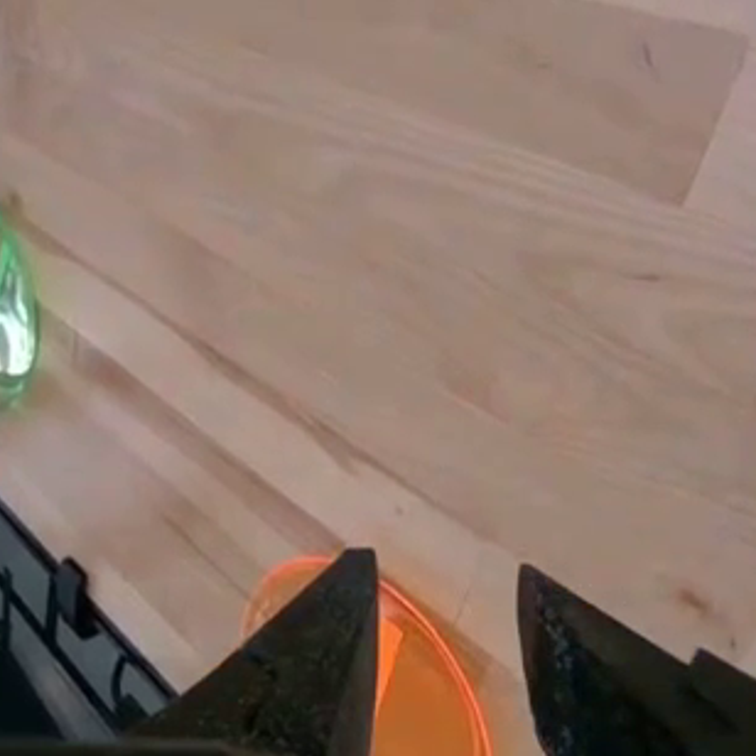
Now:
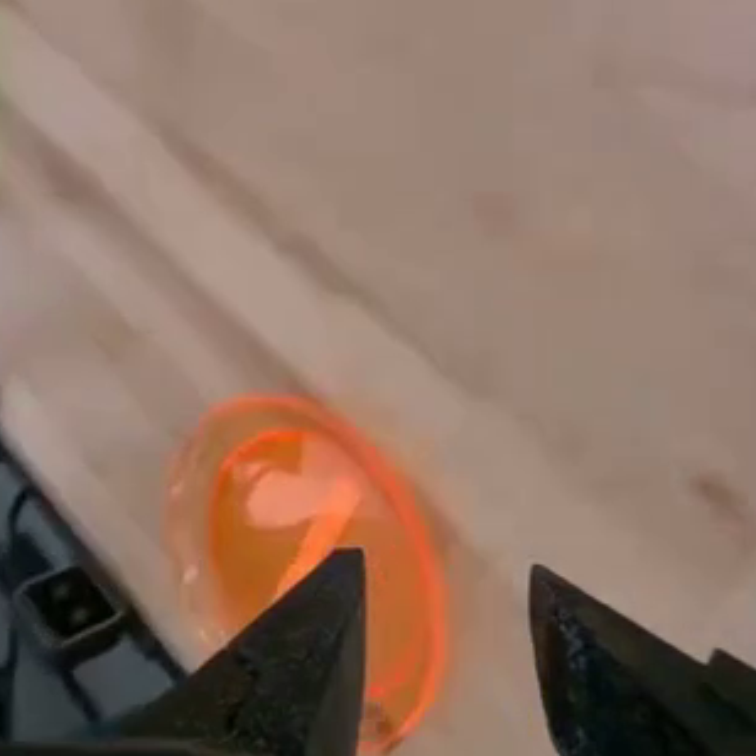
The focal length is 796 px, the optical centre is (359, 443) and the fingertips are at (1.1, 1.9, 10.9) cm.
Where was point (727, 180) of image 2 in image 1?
[647, 349]
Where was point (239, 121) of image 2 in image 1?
[256, 331]
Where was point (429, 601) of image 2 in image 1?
[476, 721]
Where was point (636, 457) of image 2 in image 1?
[625, 577]
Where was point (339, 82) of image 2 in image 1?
[330, 295]
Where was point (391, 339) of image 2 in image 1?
[406, 497]
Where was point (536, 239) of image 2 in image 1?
[505, 408]
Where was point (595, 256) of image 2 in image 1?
[556, 417]
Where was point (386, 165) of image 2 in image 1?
[378, 358]
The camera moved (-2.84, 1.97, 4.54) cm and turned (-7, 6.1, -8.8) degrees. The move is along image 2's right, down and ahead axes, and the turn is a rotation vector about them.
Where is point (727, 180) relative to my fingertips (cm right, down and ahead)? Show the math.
In image 1: (647, 349)
Lens distortion: small
Without the rotation = (647, 349) rotated by (7, -6.1, 8.8) degrees = (577, 292)
Shift in x = 577 − 727 = -150 px
Pixels from centre = 577 − 359 = 218 px
Depth = (focal length × move right − pixels from centre × move ahead) / shift = (796 × (-2.84) − 218 × 4.54) / (-150) = (-2260.64 − 989.72) / (-150) = -3250.36 / (-150) = 21.7 cm
Right of the camera ≈ 10.2 cm
Down from the camera ≈ -7.2 cm
From the fingertips = (right, down, depth) − fingertips = (10.2, -7.2, 21.7) − (1.1, 1.9, 10.9) = (9.1, -9.1, 10.8) cm
Between the fingers? no
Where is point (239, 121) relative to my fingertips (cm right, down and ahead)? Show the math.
In image 1: (256, 331)
Lens distortion: small
Without the rotation = (256, 331) rotated by (7, -6.1, 8.8) degrees = (192, 205)
Shift in y = 205 − 121 = 84 px
Pixels from centre = 205 − 443 = -238 px
Depth = (focal length × move down − pixels from centre × move ahead) / shift = (796 × 1.97 − (-238) × 4.54) / 84 = (1568.12 − (-1080.52)) / 84 = 2648.64 / 84 = 31.5 cm
Right of the camera = (x − centre x) × depth / focal length = (239 − 359) × 31.5 / 796 = -4.7 cm
Down from the camera = (y − centre y) × depth / focal length = (121 − 443) × 31.5 / 796 = -12.7 cm
From the fingertips = (right, down, depth) − fingertips = (-4.7, -12.7, 31.5) − (1.1, 1.9, 10.9) = (-5.8, -14.6, 20.6) cm
Between the fingers? no
